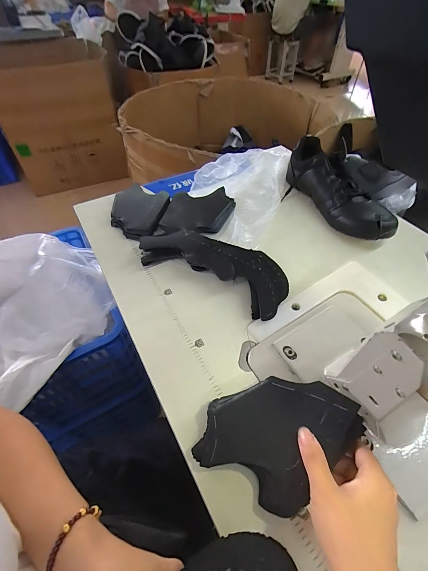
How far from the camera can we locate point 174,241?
0.444 metres

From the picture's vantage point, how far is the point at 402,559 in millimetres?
234

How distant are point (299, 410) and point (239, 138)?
1.541 meters

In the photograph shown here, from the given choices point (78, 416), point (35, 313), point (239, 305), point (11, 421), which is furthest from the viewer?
point (78, 416)

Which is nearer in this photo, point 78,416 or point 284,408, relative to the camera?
point 284,408

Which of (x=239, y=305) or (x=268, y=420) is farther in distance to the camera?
(x=239, y=305)

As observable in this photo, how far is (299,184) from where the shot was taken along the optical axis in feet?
1.770

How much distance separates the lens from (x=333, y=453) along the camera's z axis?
0.256m

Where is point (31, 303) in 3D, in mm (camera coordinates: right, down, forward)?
(-391, 39, 591)

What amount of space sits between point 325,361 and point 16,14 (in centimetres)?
232.4

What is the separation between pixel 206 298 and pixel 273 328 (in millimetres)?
105

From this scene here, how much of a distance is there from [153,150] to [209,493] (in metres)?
1.001

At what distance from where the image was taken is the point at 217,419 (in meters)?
0.290

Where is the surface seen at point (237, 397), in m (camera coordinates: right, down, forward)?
(0.026, 0.122, 0.302)

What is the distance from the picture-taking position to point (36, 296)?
1.943ft

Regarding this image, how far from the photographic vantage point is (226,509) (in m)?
0.258

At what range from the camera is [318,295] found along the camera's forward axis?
391mm

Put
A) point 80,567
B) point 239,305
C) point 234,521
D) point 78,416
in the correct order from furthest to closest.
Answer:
point 78,416, point 239,305, point 234,521, point 80,567

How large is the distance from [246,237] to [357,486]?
363mm

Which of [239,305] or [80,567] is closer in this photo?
[80,567]

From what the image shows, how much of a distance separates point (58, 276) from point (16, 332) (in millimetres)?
134

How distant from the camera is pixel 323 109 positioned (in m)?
1.164

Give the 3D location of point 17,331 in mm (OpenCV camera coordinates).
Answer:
(-391, 91, 552)
